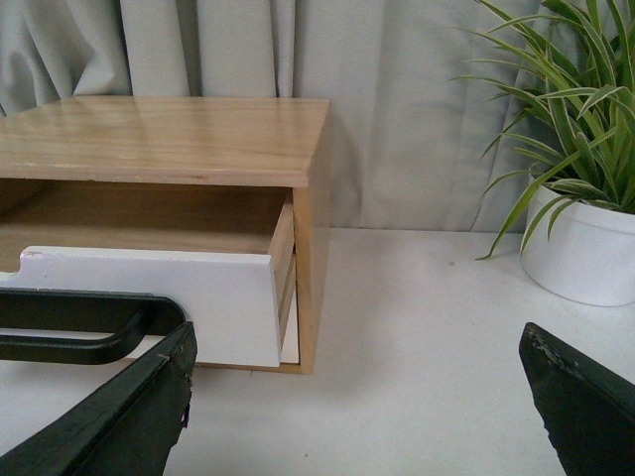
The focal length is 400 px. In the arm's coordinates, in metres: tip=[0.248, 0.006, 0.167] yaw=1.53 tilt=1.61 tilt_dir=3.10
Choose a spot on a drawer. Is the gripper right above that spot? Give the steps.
Drawer: pixel (178, 297)
Where the gripper would land: below the image
Gap right in the image ≈ -0.087 m
Gap up in the image ≈ 0.101 m
Image right, in the arm's axes = (cos(yaw), sin(yaw)) = (cos(1.53), sin(1.53)) = (0.041, 0.999)
Image up, in the arm's axes = (-sin(yaw), cos(yaw)) = (-0.999, 0.041)
Move = gap right · image right + gap up · image up = -0.087 · (0.041, 0.999) + 0.101 · (-0.999, 0.041) = (-0.104, -0.083) m
Target = tip + move = (0.248, 0.006) + (-0.104, -0.083) = (0.144, -0.077) m
Distance to move = √((-0.104)² + (-0.083)²) = 0.133 m
Lined up (within 0.02 m)? 0.133 ≥ 0.02, so no
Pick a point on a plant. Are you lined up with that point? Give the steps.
Plant: pixel (587, 149)
Where the gripper would land: below the image
Gap right in the image ≈ 0.277 m
Gap up in the image ≈ 0.336 m
Image right, in the arm's axes = (cos(yaw), sin(yaw)) = (cos(1.53), sin(1.53)) = (0.041, 0.999)
Image up, in the arm's axes = (-sin(yaw), cos(yaw)) = (-0.999, 0.041)
Move = gap right · image right + gap up · image up = 0.277 · (0.041, 0.999) + 0.336 · (-0.999, 0.041) = (-0.324, 0.290) m
Target = tip + move = (0.248, 0.006) + (-0.324, 0.290) = (-0.076, 0.296) m
Distance to move = √((-0.324)² + 0.290²) = 0.435 m
Lined up (within 0.02 m)? 0.435 ≥ 0.02, so no
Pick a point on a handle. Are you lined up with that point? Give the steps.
Handle: pixel (80, 327)
Where the gripper would land: below the image
Gap right in the image ≈ -0.148 m
Gap up in the image ≈ 0.100 m
Image right, in the arm's axes = (cos(yaw), sin(yaw)) = (cos(1.53), sin(1.53)) = (0.041, 0.999)
Image up, in the arm's axes = (-sin(yaw), cos(yaw)) = (-0.999, 0.041)
Move = gap right · image right + gap up · image up = -0.148 · (0.041, 0.999) + 0.100 · (-0.999, 0.041) = (-0.106, -0.144) m
Target = tip + move = (0.248, 0.006) + (-0.106, -0.144) = (0.142, -0.138) m
Distance to move = √((-0.106)² + (-0.144)²) = 0.179 m
Lined up (within 0.02 m)? 0.179 ≥ 0.02, so no
